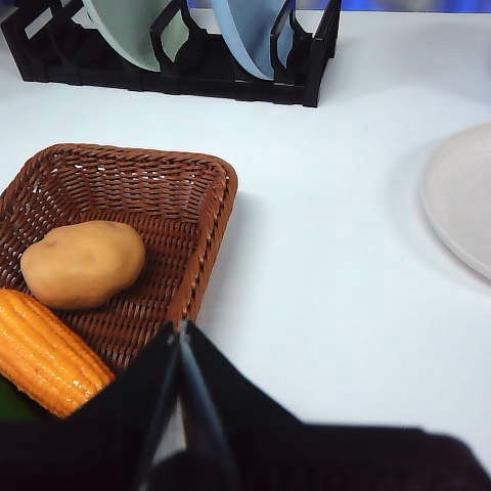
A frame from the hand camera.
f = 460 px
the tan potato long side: 4 inches.
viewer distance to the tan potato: 13 inches.
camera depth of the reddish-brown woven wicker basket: 15 inches.
